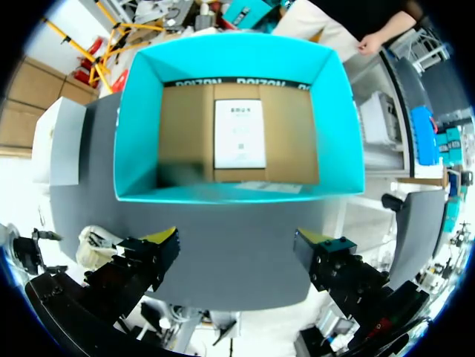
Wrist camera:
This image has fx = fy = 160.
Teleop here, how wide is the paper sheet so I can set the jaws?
The physical width of the paper sheet comes out to 11.2 cm.
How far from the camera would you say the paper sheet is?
In this image, the depth of the paper sheet is roughly 34.5 cm.
